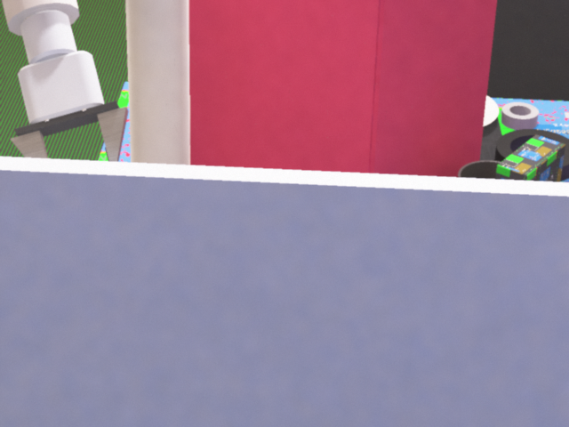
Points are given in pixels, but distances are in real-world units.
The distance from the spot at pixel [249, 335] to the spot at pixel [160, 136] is 0.42 m.
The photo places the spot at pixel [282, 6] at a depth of 1.62 m.
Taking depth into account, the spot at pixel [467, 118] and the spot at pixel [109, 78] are 2.53 m apart.
